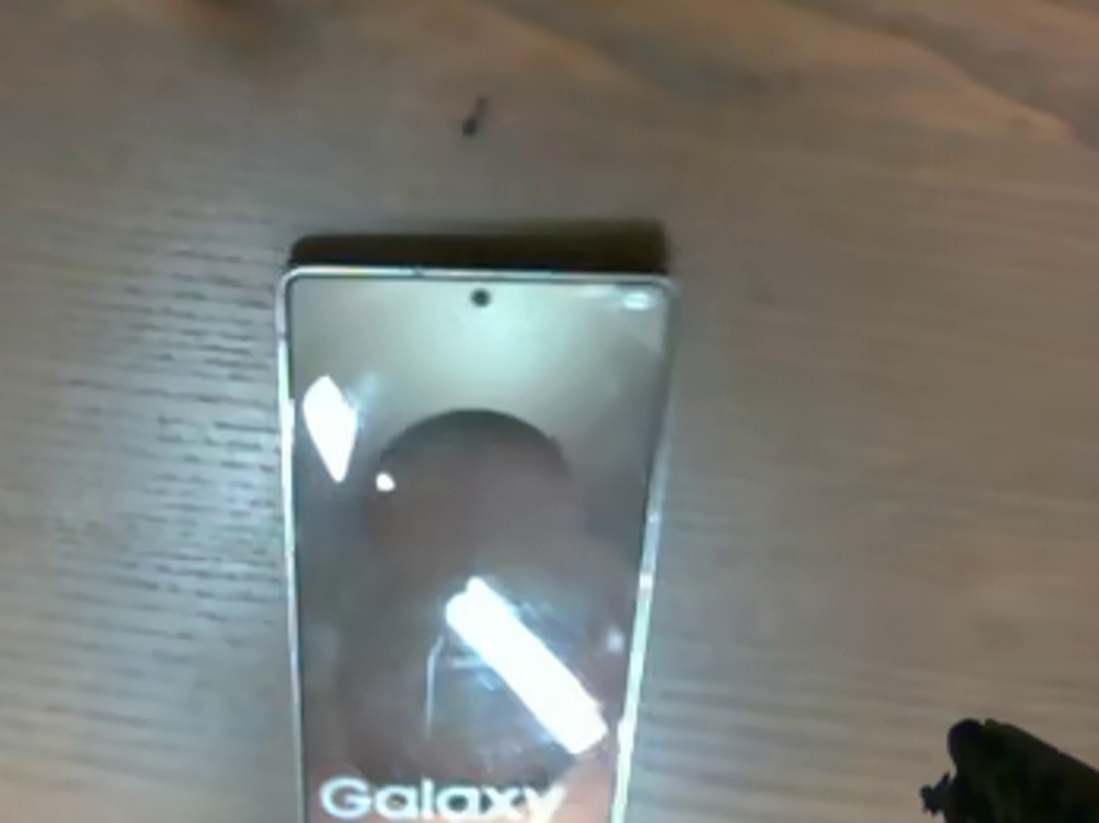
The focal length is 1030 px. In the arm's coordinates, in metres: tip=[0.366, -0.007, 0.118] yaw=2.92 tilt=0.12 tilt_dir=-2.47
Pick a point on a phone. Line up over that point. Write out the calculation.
Phone: at (473, 381)
Spot straight below the gripper: (410, 373)
Error right in the picture ≈ 0.013 m
Error up in the picture ≈ -0.001 m
Picture right, in the arm's axes = (cos(yaw), sin(yaw)) = (cos(2.92), sin(2.92)) = (-0.976, 0.220)
Picture up, in the arm's axes = (-sin(yaw), cos(yaw)) = (-0.220, -0.976)
Move = error right × picture right + error up × picture up = 0.013 × (-0.976, 0.220) + (-0.001) × (-0.220, -0.976) = (-0.012, 0.004) m
New position = tip + move = (0.366, -0.007) + (-0.012, 0.004) = (0.354, -0.003) m
Distance to move = √((-0.012)² + 0.004²) = 0.013 m
Lined up before moving (within 0.02 m)? 0.013 < 0.02, so yes
